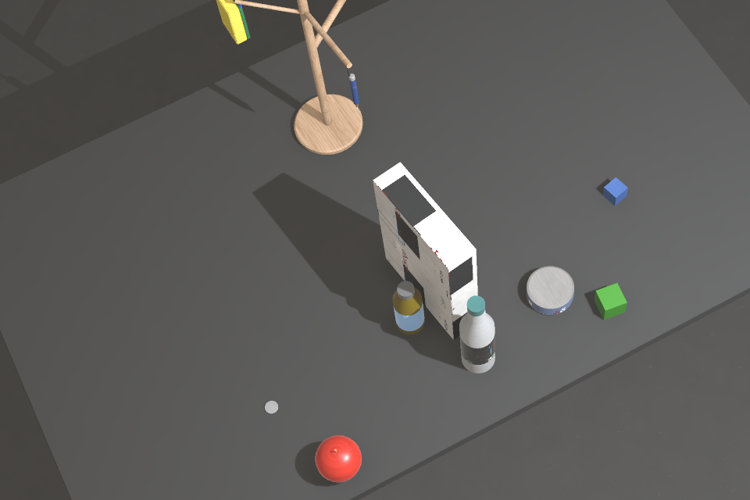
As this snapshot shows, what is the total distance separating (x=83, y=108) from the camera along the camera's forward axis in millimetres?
3599

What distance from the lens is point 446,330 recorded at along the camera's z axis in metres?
2.444

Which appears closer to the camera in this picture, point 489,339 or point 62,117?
point 489,339

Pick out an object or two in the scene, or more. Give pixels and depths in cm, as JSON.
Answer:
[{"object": "bottle", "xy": [477, 337], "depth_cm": 227.3}, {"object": "can", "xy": [550, 290], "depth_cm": 242.9}]

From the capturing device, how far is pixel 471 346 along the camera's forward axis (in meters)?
2.302

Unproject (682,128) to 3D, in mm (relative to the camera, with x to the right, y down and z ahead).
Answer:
(590, -233, 2598)

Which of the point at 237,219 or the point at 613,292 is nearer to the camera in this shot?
the point at 613,292

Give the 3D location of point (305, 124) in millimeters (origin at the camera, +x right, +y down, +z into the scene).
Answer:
(-136, -246, 2657)

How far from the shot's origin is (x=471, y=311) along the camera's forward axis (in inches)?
87.00

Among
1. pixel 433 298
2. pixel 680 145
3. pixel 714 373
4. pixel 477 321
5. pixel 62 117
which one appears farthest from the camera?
pixel 62 117

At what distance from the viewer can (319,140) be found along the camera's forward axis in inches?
103.87

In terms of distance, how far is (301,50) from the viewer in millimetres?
2756

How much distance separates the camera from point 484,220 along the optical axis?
254.3 centimetres

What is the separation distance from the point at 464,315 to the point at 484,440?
78.6 cm

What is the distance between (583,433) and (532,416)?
0.123 metres

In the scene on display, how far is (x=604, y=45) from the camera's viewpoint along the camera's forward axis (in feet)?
8.855

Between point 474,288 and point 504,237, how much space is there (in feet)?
0.783

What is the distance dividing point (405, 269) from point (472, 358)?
213mm
